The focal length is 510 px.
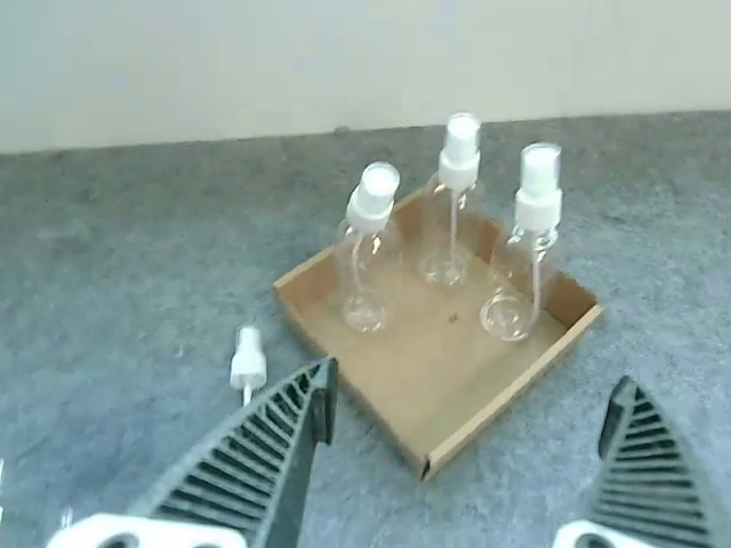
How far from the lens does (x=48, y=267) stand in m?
0.406

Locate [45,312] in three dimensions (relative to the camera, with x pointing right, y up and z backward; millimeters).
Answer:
(-246, -27, -381)

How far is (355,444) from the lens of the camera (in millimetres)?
319

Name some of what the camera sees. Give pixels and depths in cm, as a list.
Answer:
- cardboard box (457, 383): 34.0 cm

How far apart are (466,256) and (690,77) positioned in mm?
287

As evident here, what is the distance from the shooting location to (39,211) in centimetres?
44.2

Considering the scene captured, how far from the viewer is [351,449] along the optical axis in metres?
0.317

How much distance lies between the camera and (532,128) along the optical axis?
1.592ft

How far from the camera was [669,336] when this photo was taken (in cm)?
35.7

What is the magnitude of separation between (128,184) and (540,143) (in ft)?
1.226

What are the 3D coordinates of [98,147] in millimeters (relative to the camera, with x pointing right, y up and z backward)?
(-265, 121, -490)

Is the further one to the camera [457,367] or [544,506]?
[457,367]

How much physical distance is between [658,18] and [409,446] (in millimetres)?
385

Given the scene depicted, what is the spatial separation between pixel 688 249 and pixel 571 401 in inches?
6.53

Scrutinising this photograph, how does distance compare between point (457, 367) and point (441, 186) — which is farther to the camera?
point (457, 367)

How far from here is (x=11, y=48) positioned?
1.334ft

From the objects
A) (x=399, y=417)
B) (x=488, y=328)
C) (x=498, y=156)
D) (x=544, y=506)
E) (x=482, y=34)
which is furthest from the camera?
(x=498, y=156)

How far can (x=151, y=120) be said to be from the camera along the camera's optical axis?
18.60 inches
